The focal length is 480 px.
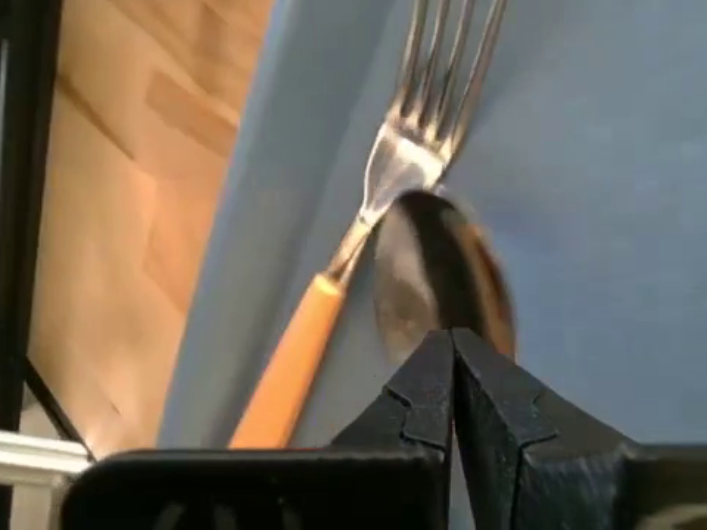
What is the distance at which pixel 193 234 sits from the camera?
20.6 cm

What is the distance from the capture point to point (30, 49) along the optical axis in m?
0.253

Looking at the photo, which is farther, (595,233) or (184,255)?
(184,255)

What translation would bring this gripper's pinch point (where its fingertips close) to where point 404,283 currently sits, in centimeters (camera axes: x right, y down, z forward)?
(-0.9, -1.4, 2.4)

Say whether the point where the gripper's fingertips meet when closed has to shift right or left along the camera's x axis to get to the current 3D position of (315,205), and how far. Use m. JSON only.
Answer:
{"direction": "left", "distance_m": 0.035}

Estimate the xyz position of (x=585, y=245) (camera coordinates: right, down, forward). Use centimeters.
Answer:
(5.4, -0.5, 10.6)

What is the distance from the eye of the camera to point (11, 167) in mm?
281

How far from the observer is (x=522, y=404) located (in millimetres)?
67

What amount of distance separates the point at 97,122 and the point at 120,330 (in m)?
0.104

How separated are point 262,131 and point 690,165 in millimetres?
110

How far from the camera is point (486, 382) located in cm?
7.5

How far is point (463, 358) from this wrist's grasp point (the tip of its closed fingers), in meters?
0.022

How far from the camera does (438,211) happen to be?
125 millimetres

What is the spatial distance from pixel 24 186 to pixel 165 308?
0.132 meters

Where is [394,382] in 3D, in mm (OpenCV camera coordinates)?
(7, 19, 76)

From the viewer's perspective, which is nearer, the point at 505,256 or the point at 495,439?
the point at 495,439

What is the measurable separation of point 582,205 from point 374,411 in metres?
0.072

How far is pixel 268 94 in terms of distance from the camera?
0.138 m

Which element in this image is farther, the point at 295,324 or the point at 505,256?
the point at 295,324

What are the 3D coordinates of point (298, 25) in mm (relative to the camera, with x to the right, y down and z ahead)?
(-14, -64, 130)

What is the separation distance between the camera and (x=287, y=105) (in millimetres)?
141

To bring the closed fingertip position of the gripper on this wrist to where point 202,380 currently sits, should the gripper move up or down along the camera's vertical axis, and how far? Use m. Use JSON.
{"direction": "down", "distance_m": 0.026}

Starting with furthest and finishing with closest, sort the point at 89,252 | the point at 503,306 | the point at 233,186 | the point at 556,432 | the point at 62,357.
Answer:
the point at 62,357 → the point at 89,252 → the point at 233,186 → the point at 503,306 → the point at 556,432

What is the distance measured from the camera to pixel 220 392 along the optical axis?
192 mm

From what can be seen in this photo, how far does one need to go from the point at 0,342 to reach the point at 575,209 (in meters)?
0.363

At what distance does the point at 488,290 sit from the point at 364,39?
0.260 ft

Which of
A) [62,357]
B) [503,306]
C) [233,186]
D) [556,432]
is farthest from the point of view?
[62,357]
